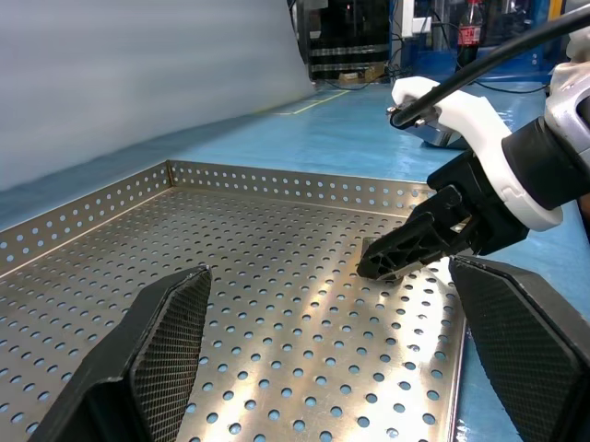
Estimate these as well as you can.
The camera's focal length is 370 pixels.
- Could you estimate how far the spot at pixel (352,316) is from the camera, in m? Answer in JSON.
- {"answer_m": 0.254}
- Find the distance between the spot at pixel (479,112) and the camera. [m] Answer in JSON.
- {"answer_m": 0.201}
- What is the distance between the camera and the spot at pixel (70,235), in m? Answer in JSON.
- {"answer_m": 0.383}
- For the log: distance between the spot at pixel (269,19) and the spot at pixel (250,367), in m? Answer in JSON.
- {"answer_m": 0.960}
- Guess how far the spot at pixel (250,367) is from the lens. [m] Answer in JSON.
- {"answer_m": 0.220}
- What's the z-distance of the spot at pixel (258,401) from the camera, in m? Answer in JSON.
- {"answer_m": 0.200}
